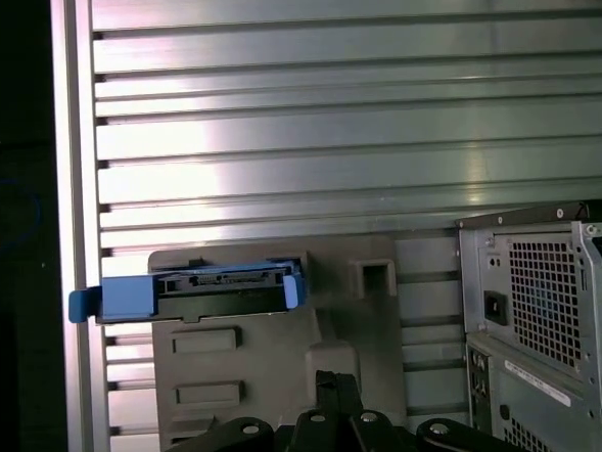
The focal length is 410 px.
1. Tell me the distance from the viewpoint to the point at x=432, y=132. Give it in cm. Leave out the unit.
36.8
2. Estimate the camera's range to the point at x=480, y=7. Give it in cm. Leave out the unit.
37.2
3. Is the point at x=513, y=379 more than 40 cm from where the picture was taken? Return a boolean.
false
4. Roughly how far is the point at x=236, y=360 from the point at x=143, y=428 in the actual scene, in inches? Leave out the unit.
4.1
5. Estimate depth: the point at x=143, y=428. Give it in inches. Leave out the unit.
14.1
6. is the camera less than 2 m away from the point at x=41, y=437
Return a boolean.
true
